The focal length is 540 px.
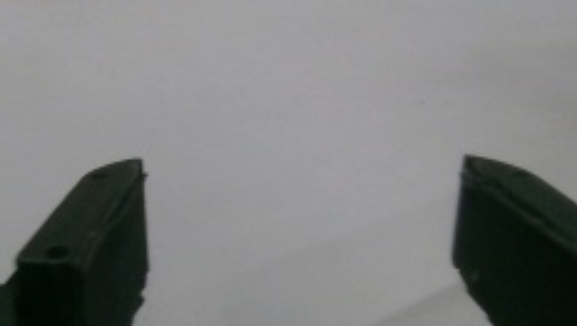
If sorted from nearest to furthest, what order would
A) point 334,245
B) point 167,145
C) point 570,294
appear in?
point 570,294
point 334,245
point 167,145

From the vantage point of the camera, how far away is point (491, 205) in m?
0.089

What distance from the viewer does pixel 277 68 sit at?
1.027 feet

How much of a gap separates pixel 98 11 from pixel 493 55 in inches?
10.20

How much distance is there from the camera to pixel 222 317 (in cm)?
18.8

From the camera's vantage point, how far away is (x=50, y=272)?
0.215 ft

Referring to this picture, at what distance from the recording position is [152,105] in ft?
0.878

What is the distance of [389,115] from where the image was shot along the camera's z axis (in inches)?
11.73

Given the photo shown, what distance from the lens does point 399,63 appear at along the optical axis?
1.124 feet

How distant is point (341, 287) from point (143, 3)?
9.11 inches

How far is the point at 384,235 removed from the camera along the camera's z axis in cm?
23.1

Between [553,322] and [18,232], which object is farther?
[18,232]

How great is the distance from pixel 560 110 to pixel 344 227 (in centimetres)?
18.2

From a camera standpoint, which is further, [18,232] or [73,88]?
[73,88]

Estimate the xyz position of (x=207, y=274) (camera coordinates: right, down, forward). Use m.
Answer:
(-0.030, 0.042, 0.199)

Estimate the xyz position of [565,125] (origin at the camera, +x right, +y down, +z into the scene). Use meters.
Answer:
(0.158, -0.021, 0.322)

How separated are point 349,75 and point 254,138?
86 mm

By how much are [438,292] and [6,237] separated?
166 millimetres

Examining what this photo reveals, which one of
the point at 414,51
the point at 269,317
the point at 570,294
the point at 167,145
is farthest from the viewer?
the point at 414,51

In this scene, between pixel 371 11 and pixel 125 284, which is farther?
pixel 371 11

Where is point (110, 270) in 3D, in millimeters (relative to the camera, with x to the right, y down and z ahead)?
(-25, 15, 75)

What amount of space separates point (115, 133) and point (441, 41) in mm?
235

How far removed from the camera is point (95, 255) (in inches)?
2.72
